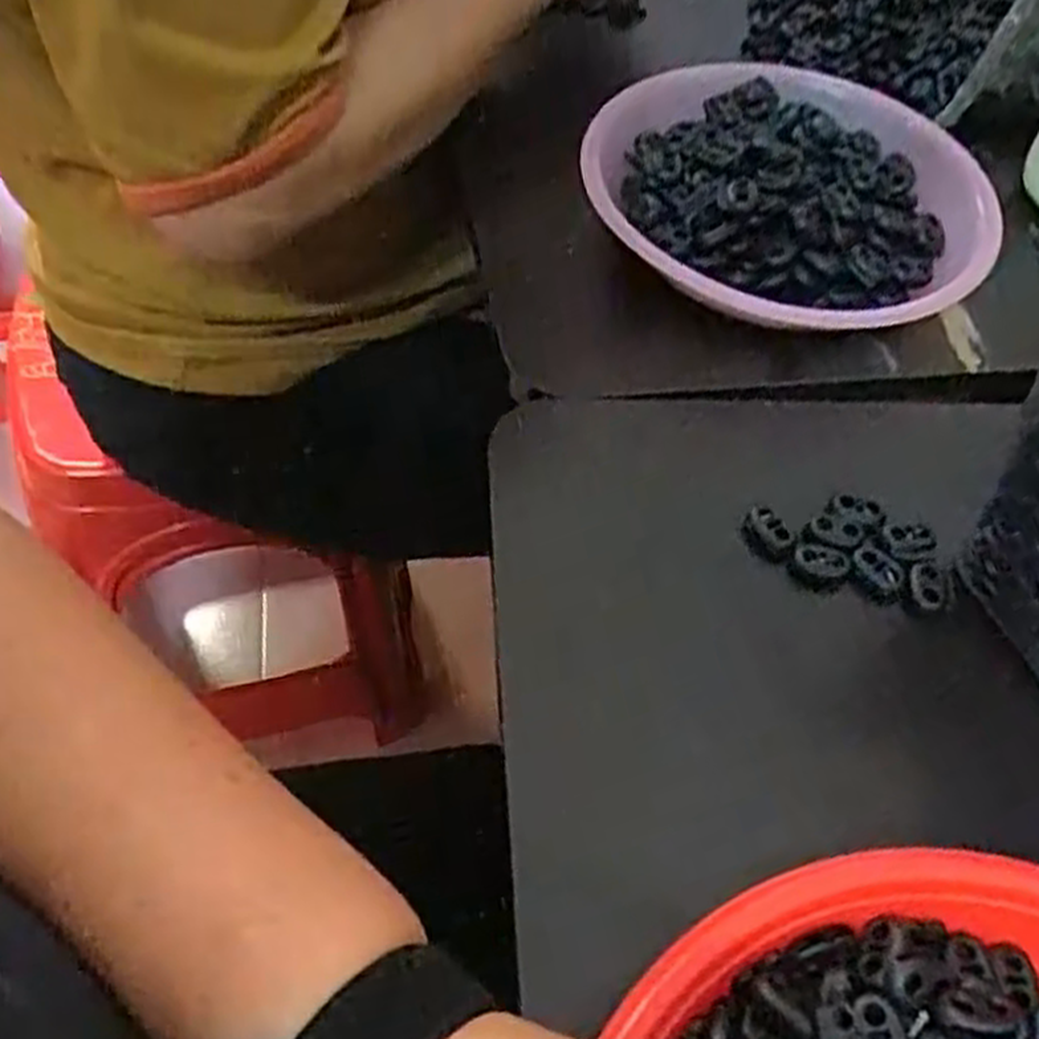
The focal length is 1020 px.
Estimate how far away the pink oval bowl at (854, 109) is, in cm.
50.2
